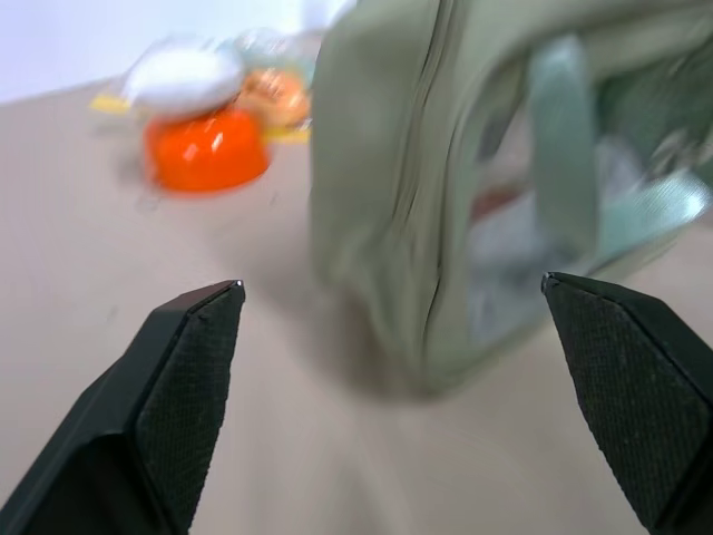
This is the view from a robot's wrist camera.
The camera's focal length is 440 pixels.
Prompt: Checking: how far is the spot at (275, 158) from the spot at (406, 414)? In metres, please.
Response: 0.277 metres

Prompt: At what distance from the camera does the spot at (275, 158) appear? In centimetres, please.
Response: 39.8 centimetres

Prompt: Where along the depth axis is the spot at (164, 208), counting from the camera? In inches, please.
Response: 13.3 inches

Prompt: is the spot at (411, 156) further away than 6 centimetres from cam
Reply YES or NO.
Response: YES

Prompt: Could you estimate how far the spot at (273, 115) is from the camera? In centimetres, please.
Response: 40.7 centimetres

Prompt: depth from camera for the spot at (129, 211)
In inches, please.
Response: 13.2 inches

